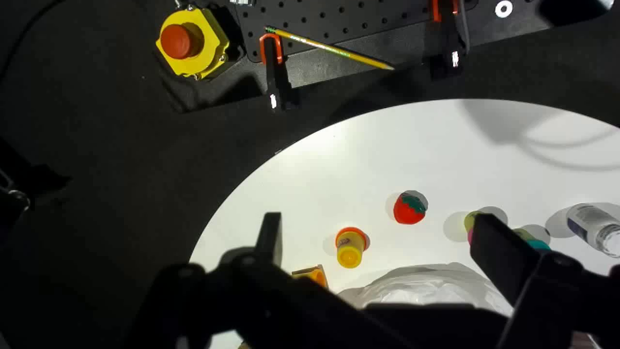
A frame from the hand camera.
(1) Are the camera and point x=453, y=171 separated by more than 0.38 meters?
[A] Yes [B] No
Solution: A
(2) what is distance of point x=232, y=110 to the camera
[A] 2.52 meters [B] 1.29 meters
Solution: B
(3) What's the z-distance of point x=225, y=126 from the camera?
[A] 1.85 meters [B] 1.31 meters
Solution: B
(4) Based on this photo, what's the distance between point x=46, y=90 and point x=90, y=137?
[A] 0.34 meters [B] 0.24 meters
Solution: B
